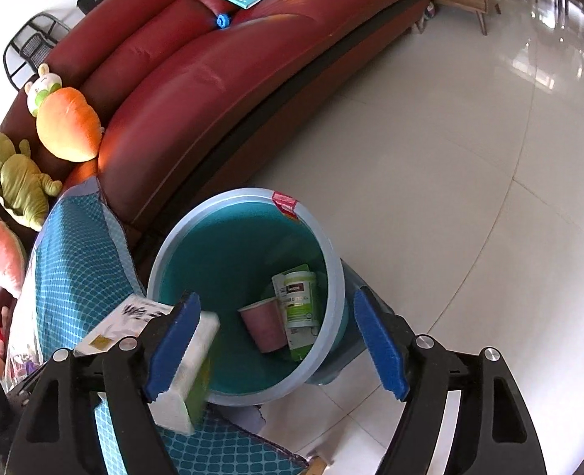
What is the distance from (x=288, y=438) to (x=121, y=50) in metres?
1.422

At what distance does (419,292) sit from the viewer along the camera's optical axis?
21.90 inches

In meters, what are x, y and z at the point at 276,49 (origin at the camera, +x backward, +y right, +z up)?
(-0.499, -0.032, 0.458)

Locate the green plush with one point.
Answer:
[15, 179]

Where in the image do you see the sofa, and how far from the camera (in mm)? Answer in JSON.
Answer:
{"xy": [239, 84], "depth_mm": 496}

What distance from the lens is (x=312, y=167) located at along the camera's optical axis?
31.43 inches

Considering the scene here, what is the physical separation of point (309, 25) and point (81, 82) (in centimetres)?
87.6

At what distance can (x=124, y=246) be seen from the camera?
1.455ft

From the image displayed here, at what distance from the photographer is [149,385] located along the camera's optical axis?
6.0 cm

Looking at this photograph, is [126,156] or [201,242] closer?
[201,242]

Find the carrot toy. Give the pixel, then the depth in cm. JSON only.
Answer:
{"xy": [67, 125], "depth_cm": 54.6}

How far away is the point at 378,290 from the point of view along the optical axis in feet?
1.956

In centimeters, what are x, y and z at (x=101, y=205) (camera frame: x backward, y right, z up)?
(-46.3, -43.6, 7.0)

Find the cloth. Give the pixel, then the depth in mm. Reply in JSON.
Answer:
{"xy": [74, 258], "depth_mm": 300}

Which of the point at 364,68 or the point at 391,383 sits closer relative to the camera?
the point at 391,383

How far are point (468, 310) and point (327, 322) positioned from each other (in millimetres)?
505

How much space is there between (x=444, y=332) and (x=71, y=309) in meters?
0.723

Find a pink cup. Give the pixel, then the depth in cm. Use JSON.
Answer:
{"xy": [264, 324], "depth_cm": 41.4}

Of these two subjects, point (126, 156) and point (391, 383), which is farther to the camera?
point (126, 156)

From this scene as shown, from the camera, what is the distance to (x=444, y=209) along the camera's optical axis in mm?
600

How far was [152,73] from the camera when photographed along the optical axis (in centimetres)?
68.3

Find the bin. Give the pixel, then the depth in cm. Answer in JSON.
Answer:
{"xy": [335, 270], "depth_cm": 21.2}

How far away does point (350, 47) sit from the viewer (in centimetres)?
63.9
